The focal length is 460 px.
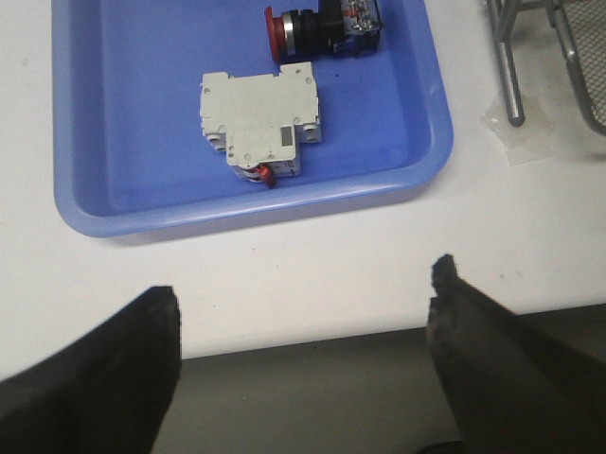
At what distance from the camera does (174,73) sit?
354 mm

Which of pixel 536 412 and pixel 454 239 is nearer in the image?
pixel 536 412

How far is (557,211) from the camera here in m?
0.305

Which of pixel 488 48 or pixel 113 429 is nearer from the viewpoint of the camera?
pixel 113 429

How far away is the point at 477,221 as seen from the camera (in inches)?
12.12

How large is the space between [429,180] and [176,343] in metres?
0.212

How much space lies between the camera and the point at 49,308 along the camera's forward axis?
1.066 feet

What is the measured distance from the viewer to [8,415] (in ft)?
0.200

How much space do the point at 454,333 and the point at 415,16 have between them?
10.42 inches

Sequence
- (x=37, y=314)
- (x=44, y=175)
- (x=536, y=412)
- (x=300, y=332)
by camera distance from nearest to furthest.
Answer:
(x=536, y=412) → (x=300, y=332) → (x=37, y=314) → (x=44, y=175)

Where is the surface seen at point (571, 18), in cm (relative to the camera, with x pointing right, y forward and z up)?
(18.8, 32.8, 13.2)

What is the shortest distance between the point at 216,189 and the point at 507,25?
22.3cm

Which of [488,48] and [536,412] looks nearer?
[536,412]

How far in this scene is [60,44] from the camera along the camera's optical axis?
1.101 ft

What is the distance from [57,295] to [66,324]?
2.2 cm

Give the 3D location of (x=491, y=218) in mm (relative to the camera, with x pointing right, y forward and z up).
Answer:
(124, 307, -9)

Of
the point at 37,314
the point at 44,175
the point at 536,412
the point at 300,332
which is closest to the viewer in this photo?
the point at 536,412

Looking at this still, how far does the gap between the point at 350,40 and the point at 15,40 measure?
10.77 inches

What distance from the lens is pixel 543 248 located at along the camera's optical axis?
0.300m

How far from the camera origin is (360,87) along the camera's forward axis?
33.6 cm

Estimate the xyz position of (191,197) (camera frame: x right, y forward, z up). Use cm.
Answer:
(-7.9, 32.9, 0.6)

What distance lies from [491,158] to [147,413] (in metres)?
0.283

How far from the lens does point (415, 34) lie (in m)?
0.311
